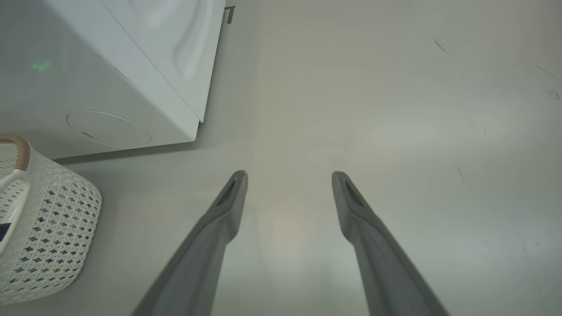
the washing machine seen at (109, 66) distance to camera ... 23.7 cm
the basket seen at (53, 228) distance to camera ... 30.2 cm
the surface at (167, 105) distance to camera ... 32.4 cm
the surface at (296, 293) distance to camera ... 28.9 cm
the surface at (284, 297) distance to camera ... 29.0 cm
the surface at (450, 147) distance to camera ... 33.1 cm
